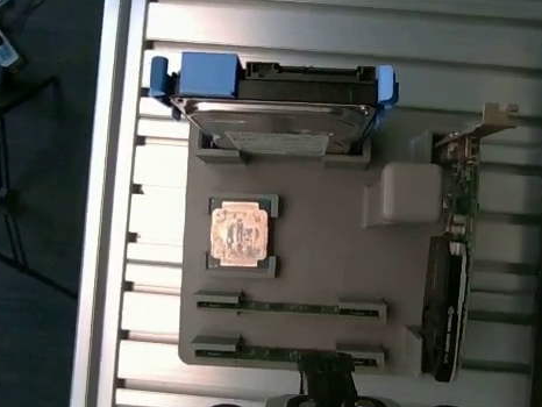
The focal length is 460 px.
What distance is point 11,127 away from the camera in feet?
4.155

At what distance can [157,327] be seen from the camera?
37.6 centimetres

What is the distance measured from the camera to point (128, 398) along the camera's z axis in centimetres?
37.5

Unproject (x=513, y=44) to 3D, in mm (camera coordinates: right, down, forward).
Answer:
(197, -129, 363)

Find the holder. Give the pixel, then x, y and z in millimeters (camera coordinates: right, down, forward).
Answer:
(299,270), at (23, 53, 359)

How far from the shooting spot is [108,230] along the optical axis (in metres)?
0.386

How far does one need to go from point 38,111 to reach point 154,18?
1021 mm

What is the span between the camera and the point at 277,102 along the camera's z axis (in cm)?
22.0

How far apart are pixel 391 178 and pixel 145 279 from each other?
9.32 inches

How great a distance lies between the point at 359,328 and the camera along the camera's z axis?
35.2 centimetres

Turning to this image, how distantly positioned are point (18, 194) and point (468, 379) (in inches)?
48.76

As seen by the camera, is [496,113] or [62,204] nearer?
[496,113]

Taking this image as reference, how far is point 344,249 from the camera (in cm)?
35.8

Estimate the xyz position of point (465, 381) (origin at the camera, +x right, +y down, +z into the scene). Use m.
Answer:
(0.155, 0.142, 0.350)

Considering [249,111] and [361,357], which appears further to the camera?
[361,357]

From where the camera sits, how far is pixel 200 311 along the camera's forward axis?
0.364m

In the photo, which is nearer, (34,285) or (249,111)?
(249,111)

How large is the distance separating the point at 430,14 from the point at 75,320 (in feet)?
3.829
